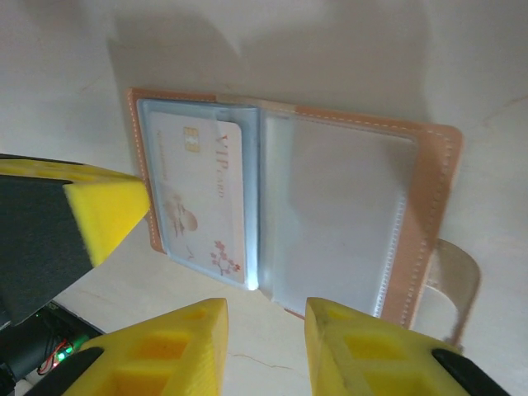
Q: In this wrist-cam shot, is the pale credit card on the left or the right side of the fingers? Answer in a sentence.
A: To reach the pale credit card, the hand has to go left.
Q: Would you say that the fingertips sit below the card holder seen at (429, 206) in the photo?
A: Yes.
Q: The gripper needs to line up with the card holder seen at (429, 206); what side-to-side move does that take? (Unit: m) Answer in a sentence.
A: Seen from the wrist camera, the card holder is offset from the fingertips by 0.059 meters right.
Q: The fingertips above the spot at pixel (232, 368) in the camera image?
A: Yes.
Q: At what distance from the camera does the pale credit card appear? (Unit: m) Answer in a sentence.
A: From where the picture was taken, the pale credit card is about 0.157 meters away.
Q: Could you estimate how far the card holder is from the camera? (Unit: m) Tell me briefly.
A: The card holder sits 0.117 meters from the camera.
